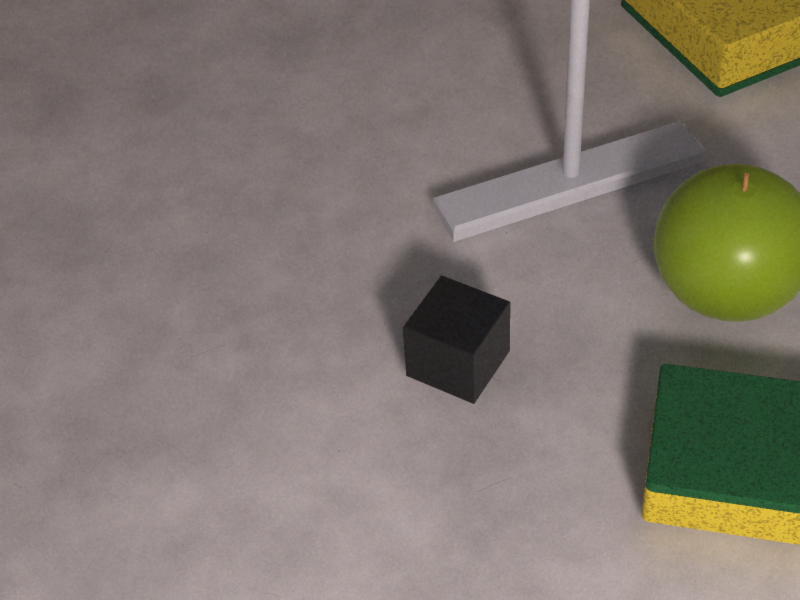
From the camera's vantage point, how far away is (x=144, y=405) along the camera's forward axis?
0.741 m

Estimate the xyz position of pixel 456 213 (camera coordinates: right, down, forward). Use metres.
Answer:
(0.032, -0.049, 0.806)

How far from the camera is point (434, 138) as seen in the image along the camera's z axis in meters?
0.867

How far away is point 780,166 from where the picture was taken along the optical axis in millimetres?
836

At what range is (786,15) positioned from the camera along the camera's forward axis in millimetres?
866

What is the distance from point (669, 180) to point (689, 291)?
125 mm

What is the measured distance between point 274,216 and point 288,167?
1.64 inches

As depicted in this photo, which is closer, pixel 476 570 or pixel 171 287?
pixel 476 570

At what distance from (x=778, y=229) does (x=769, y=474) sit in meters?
0.127

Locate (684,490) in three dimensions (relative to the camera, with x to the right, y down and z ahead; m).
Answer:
(0.130, 0.087, 0.652)

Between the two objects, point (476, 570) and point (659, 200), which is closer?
point (476, 570)

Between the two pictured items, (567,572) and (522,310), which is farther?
(522,310)

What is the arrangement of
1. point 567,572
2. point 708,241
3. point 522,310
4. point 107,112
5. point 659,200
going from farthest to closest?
point 107,112
point 659,200
point 522,310
point 708,241
point 567,572

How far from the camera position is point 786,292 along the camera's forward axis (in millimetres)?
720

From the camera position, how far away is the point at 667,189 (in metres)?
0.828

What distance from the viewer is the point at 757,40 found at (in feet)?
2.815

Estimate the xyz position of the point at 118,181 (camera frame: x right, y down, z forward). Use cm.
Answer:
(-16.8, -7.1, 85.6)

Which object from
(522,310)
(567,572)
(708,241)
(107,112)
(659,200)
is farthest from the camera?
(107,112)

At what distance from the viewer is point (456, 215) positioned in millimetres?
805

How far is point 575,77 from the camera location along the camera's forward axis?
2.515 ft

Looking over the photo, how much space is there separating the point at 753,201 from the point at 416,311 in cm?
17.6

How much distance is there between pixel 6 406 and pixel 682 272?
1.165 feet

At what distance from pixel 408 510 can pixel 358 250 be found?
0.582 feet
